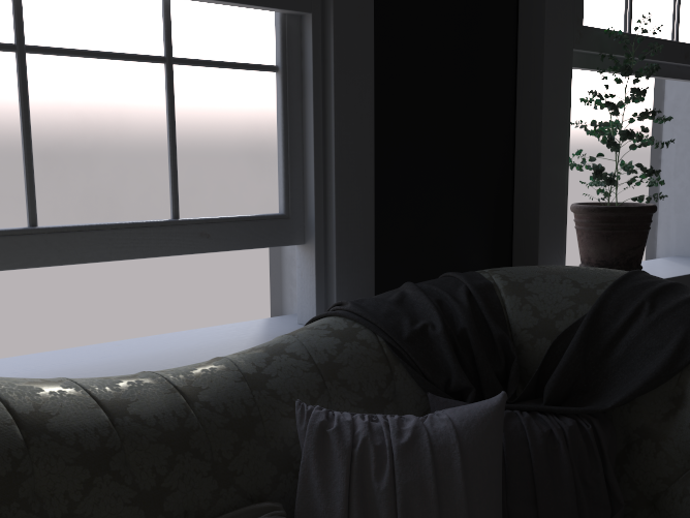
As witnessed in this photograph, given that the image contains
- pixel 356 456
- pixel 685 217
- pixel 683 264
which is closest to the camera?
pixel 356 456

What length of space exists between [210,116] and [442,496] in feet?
4.45

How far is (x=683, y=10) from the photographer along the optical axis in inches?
176

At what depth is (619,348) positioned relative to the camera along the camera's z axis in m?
2.50

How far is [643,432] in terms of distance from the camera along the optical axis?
2.45 m

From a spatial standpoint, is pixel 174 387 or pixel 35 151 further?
pixel 35 151

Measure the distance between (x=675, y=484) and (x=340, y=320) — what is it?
3.30ft

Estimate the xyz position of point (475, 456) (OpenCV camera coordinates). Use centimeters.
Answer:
(31, 46, 212)

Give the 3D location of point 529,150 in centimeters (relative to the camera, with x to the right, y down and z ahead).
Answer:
(75, -44, 375)

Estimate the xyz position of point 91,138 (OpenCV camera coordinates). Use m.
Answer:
(-0.68, -0.32, 2.53)

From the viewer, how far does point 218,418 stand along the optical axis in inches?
83.8

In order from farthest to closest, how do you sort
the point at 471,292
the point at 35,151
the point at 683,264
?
1. the point at 683,264
2. the point at 471,292
3. the point at 35,151

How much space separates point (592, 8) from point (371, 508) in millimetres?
2697

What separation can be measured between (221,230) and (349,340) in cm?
60

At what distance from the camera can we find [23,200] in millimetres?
2418

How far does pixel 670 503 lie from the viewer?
2390 mm

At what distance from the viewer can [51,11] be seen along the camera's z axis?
2.44 m

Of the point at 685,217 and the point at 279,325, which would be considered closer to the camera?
the point at 279,325

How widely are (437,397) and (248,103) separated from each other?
43.9 inches

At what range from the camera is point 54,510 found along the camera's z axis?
70.6 inches

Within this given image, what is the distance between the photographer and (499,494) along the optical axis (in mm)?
2143

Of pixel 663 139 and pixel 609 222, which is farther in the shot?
pixel 663 139

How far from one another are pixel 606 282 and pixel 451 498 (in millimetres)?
893
